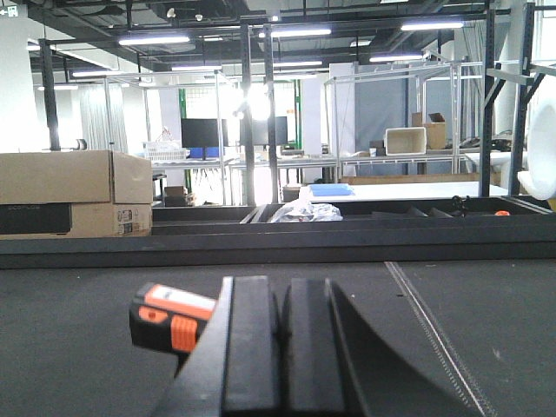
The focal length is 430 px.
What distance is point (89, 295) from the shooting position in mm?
889

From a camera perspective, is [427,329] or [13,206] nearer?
[427,329]

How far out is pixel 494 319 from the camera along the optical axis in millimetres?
700

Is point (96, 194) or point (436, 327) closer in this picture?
point (436, 327)

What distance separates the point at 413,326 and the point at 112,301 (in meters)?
0.565

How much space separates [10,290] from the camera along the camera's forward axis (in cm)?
93.4

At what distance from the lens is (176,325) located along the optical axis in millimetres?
357

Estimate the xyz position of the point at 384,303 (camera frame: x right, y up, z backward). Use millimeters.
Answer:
(189, -195, -779)

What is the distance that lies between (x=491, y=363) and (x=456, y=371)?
52 millimetres

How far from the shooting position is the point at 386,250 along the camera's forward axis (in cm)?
101.9

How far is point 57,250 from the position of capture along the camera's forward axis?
1071 millimetres

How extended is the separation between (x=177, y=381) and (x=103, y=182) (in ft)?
3.540

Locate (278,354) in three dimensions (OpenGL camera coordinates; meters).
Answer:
(0.000, -0.031, -0.086)

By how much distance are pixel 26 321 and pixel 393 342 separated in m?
0.638

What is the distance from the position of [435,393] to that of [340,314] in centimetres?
2.8

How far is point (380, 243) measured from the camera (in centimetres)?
101.7

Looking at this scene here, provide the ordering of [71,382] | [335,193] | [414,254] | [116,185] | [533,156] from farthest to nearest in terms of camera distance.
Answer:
[335,193]
[533,156]
[116,185]
[414,254]
[71,382]

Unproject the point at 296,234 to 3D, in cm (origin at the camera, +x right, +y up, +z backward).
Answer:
(4.2, -9.5, -102.7)

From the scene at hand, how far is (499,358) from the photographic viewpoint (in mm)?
586

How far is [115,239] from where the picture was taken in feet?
3.481

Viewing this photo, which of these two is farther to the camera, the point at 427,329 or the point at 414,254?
the point at 414,254

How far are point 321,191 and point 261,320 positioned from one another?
91.86 inches

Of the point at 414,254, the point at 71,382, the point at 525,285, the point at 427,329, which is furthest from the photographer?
the point at 414,254
